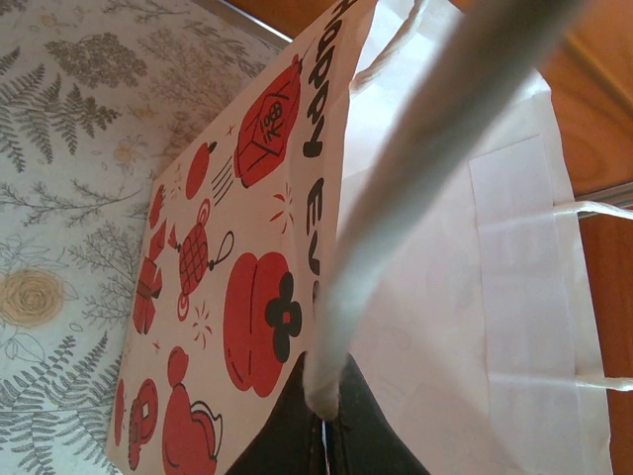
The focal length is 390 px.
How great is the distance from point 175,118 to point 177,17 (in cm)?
11.1

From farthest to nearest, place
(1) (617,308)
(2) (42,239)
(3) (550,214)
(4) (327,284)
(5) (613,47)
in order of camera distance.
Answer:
1. (1) (617,308)
2. (5) (613,47)
3. (2) (42,239)
4. (3) (550,214)
5. (4) (327,284)

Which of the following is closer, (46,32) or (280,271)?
(280,271)

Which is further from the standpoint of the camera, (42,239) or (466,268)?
(42,239)

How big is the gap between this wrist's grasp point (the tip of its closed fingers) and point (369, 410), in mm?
33

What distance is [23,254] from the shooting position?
269mm

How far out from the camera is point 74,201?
0.294m

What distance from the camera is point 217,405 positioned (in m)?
0.099

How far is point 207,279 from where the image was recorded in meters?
0.122

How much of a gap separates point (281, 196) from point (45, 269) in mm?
259

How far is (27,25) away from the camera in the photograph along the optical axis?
302 mm

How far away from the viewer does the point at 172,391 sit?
12.6 centimetres

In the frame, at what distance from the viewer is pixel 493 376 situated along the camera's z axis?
0.611ft

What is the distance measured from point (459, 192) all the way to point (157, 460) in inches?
6.89

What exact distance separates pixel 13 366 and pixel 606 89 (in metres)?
0.718

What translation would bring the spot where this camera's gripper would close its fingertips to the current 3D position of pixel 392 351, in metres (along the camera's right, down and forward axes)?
(0.034, 0.022, 0.087)

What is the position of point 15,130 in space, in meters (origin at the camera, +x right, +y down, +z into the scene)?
(-0.223, -0.079, 0.282)

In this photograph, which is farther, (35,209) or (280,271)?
(35,209)

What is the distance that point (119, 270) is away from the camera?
0.301 meters

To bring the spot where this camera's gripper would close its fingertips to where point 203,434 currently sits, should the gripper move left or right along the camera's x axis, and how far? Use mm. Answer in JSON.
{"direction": "left", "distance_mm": 32}

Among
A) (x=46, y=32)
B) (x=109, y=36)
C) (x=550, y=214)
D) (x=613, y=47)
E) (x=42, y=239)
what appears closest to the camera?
(x=550, y=214)

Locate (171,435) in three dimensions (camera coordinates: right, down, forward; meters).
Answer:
(-0.045, 0.062, 0.119)

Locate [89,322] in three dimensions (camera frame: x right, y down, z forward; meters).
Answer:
(-0.168, 0.063, 0.283)

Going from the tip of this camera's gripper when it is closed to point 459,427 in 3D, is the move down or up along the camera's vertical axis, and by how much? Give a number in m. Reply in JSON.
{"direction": "down", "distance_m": 0.056}

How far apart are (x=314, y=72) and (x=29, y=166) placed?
0.282m

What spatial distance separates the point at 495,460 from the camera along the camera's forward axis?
0.172 metres

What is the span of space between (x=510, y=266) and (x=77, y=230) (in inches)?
11.68
